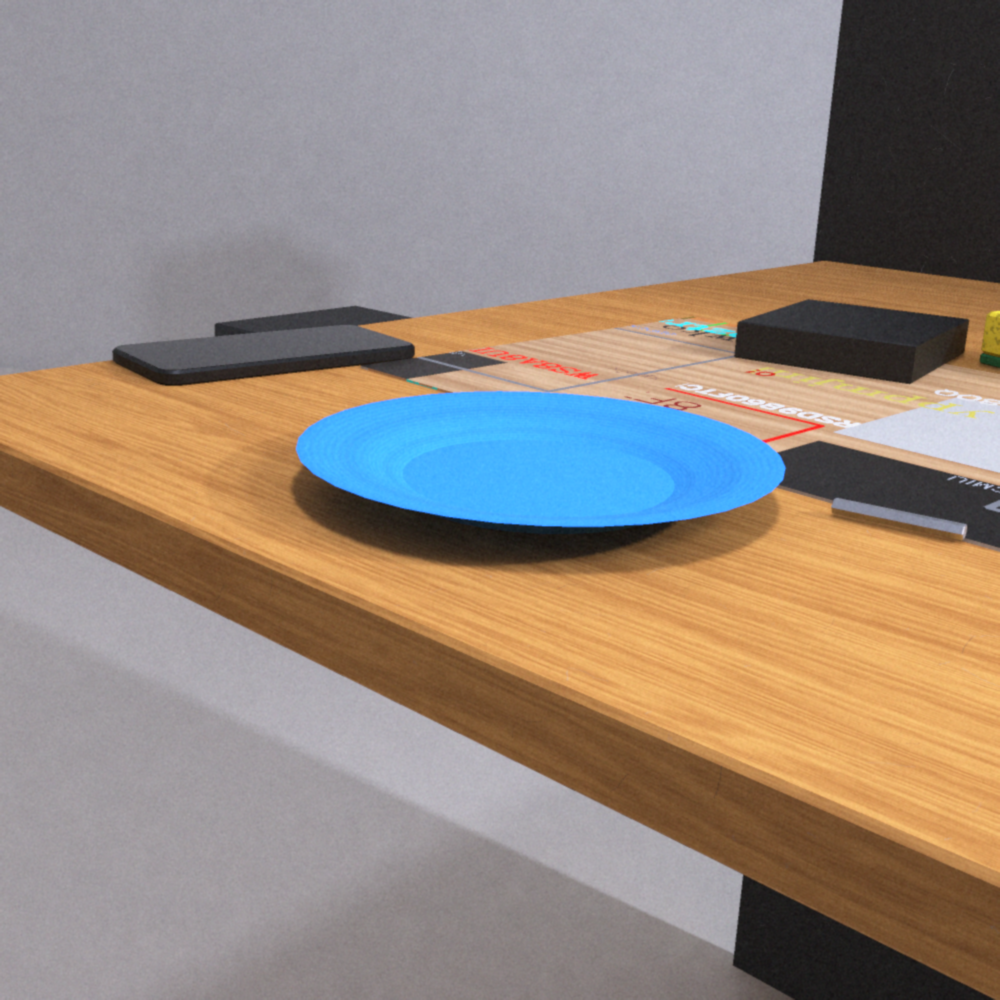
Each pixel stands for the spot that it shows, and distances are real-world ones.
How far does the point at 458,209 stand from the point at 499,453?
3391 mm

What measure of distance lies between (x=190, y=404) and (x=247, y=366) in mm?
60

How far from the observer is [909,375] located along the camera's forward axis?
68.6 cm

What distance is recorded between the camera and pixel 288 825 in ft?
5.667

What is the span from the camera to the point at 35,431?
1.759 feet

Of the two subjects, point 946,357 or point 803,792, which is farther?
point 946,357

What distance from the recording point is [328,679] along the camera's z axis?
84.82 inches

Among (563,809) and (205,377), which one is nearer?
(205,377)

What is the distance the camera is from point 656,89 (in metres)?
3.561

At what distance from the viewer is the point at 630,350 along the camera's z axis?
749mm

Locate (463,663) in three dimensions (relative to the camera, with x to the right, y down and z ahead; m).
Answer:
(-0.010, 0.045, 0.348)

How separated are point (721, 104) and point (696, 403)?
3.138m

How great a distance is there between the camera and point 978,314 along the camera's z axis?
94.0 cm

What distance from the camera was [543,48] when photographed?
3599 mm

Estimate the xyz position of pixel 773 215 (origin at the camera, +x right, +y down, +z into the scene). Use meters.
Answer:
(0.778, -0.810, 3.588)

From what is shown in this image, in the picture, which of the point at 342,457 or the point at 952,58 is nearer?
the point at 342,457

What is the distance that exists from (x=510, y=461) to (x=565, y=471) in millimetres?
24
